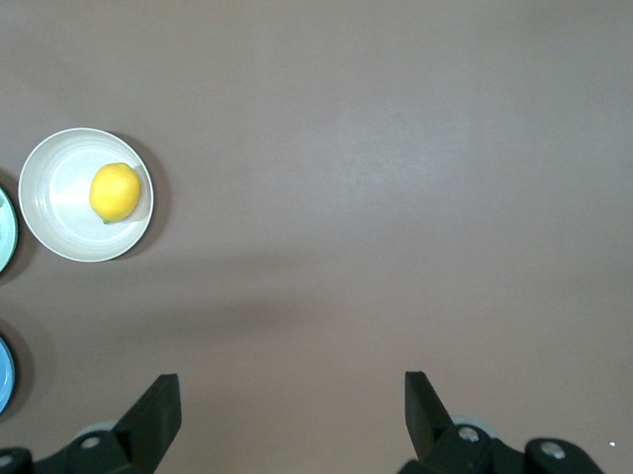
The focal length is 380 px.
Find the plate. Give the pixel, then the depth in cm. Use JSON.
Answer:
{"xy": [59, 197], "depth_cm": 58.1}

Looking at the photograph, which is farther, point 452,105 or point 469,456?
point 452,105

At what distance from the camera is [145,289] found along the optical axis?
606mm

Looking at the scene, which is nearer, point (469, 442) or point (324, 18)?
point (469, 442)

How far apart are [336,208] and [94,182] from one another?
0.349m

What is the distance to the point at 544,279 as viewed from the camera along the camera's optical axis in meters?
0.612

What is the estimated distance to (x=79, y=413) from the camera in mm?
625

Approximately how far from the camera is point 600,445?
642mm

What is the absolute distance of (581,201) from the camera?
0.601 m

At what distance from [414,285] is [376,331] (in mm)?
96

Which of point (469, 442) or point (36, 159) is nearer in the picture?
point (469, 442)

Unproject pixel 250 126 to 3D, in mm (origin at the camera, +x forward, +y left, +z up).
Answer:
(584, 104, 171)

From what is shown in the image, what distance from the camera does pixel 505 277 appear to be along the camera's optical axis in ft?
2.006

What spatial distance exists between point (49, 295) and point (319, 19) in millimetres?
604

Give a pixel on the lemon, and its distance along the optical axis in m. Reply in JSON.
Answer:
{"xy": [115, 192], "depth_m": 0.528}

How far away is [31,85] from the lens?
22.58 inches

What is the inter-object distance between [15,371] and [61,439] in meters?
0.136

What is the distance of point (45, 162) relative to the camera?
1.863 ft

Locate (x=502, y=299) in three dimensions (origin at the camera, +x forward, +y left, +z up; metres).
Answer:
(0.615, -0.297, -0.099)
